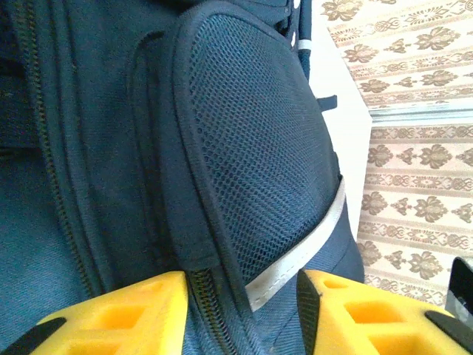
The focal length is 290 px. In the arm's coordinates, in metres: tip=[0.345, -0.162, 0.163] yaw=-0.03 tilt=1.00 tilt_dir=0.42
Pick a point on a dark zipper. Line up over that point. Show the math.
Dark zipper: pixel (209, 303)
Spot straight below the gripper: (244, 283)
Gap right in the image ≈ -0.016 m
Gap up in the image ≈ 0.001 m
Image right, in the arm's axes = (cos(yaw), sin(yaw)) = (cos(-0.03), sin(-0.03)) = (1.000, -0.030)
Image up, in the arm's axes = (-sin(yaw), cos(yaw)) = (0.030, 1.000)
Move = gap right * image right + gap up * image up = -0.016 * (1.000, -0.030) + 0.001 * (0.030, 1.000) = (-0.016, 0.001) m
New position = tip + move = (0.345, -0.162) + (-0.016, 0.001) = (0.329, -0.161) m
Distance to move = sqrt((-0.016)^2 + 0.001^2) = 0.016 m
Lined up before the move (within 0.02 m)? 0.016 < 0.02, so yes
